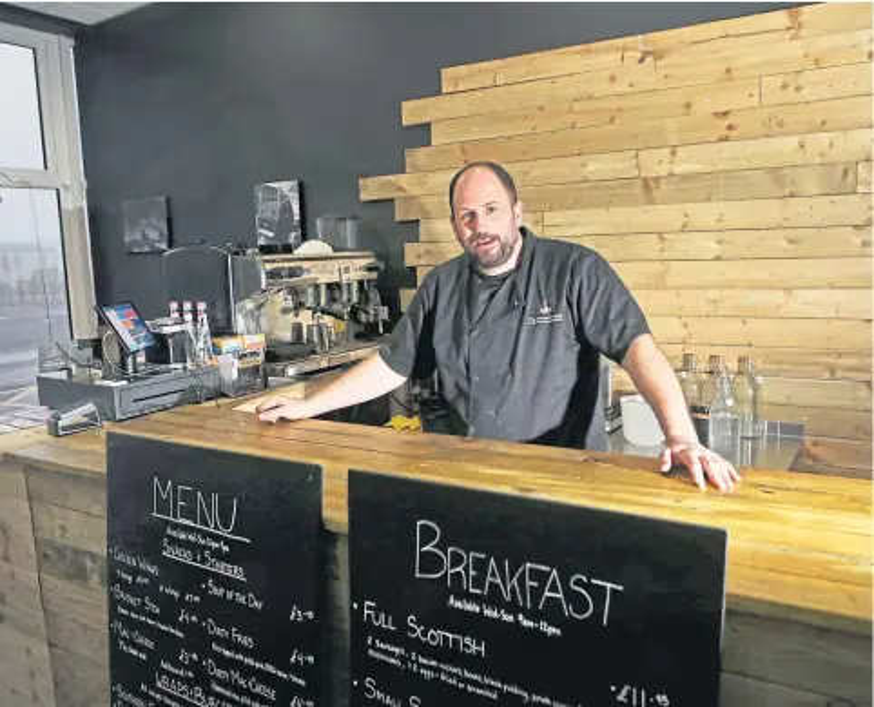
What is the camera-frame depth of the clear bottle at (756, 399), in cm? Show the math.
Edges: (752, 361), (758, 438)
True size parallel to the image plane ~ 31.3 cm
Size in pixels = sqrt((758 - 752)**2 + (438 - 361)**2) = 77 px
Focal length ~ 750 px
Distance = focal length * true size / size in pixels = 750 * 31.3 / 77 = 304.9 cm
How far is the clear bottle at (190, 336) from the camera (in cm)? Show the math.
Edges: (187, 300), (188, 364)
True size parallel to the image plane ~ 22.5 cm
Size in pixels = sqrt((188 - 187)**2 + (364 - 300)**2) = 64 px
Distance = focal length * true size / size in pixels = 750 * 22.5 / 64 = 263.7 cm
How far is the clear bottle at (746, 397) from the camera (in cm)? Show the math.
Edges: (746, 356), (746, 438)
True size parallel to the image plane ~ 32.2 cm
Size in pixels = 438 - 356 = 82 px
Distance = focal length * true size / size in pixels = 750 * 32.2 / 82 = 294.5 cm
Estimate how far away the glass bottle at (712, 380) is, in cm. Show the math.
Edges: (715, 354), (704, 405)
True size parallel to the image plane ~ 21.5 cm
Size in pixels = sqrt((715 - 704)**2 + (405 - 354)**2) = 52 px
Distance = focal length * true size / size in pixels = 750 * 21.5 / 52 = 310.1 cm
